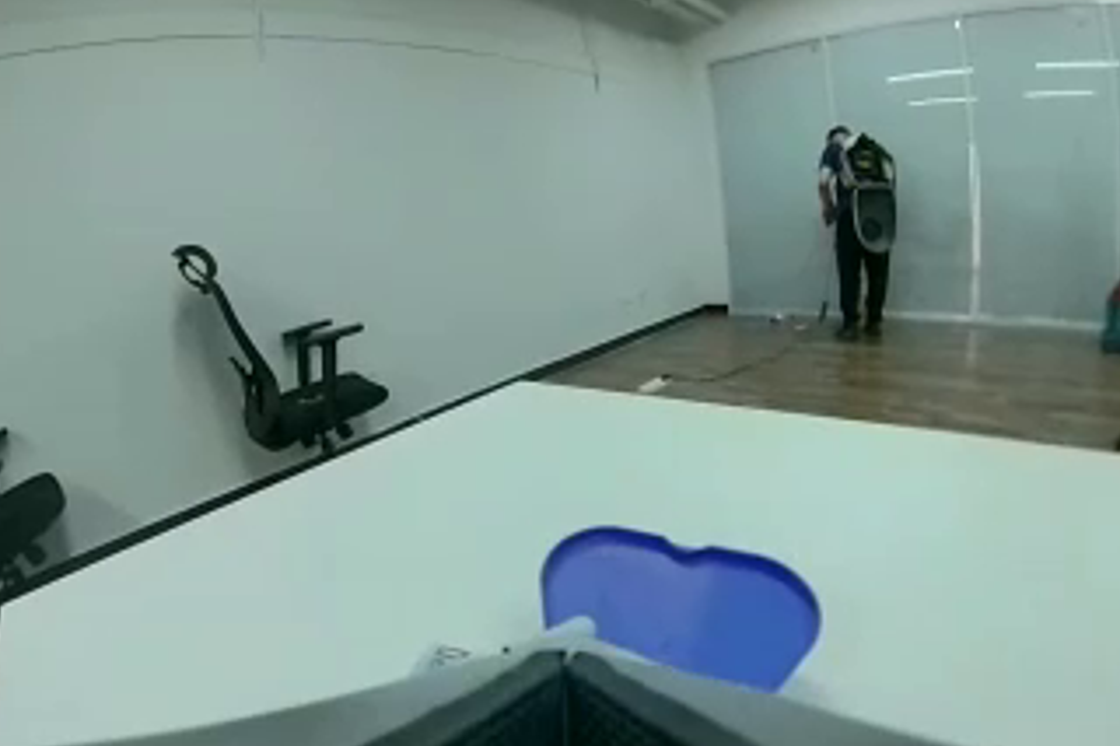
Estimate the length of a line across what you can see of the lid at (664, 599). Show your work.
Real size ~ 10.7 cm
Opposite edges: (540, 570), (816, 635)
Apparent size = sqrt((816 - 540)**2 + (635 - 570)**2) = 284 px
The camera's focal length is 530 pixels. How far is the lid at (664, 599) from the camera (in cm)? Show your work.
Distance = focal length * real size / apparent size = 530 * 10.7 / 284 = 20.0 cm
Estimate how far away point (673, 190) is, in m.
4.128
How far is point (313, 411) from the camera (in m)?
1.890
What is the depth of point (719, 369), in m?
3.067
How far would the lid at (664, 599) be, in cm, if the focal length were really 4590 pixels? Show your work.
Distance = focal length * real size / apparent size = 4590 * 10.7 / 284 = 172.9 cm
